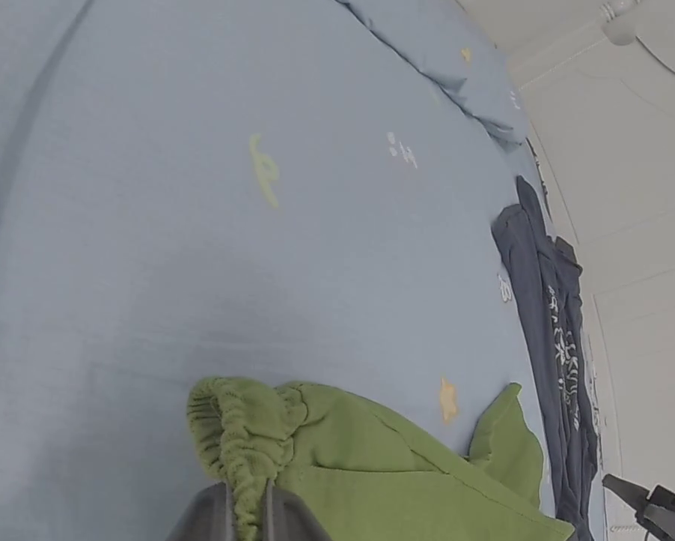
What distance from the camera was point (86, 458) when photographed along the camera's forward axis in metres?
0.11

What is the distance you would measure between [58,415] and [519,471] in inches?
15.49

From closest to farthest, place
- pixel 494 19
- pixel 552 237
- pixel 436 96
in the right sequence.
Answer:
1. pixel 436 96
2. pixel 552 237
3. pixel 494 19

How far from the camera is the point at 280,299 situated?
0.682 ft

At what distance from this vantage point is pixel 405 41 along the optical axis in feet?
1.73

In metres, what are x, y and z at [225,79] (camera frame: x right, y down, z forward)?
(-0.070, -0.129, 0.237)

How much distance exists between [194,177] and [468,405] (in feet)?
0.95

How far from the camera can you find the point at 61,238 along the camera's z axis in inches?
5.08

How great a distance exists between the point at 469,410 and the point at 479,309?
4.61 inches

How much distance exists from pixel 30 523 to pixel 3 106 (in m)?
0.17

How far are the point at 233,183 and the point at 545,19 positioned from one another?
4.979 feet

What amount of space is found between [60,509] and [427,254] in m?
0.33

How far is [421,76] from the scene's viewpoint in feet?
1.88

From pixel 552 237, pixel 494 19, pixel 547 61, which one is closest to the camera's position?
pixel 552 237

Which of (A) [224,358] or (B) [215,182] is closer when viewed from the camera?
(A) [224,358]

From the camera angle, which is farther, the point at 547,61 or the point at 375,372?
the point at 547,61

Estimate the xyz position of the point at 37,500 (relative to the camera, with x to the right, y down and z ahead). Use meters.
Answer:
(-0.098, 0.079, 0.093)

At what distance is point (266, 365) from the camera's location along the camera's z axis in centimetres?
18.7

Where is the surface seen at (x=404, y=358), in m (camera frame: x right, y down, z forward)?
(0.049, 0.062, 0.279)

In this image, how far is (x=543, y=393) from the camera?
0.50 meters

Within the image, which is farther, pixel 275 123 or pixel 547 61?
pixel 547 61

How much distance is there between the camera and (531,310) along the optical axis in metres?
0.54

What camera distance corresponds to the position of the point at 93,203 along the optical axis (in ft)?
0.47
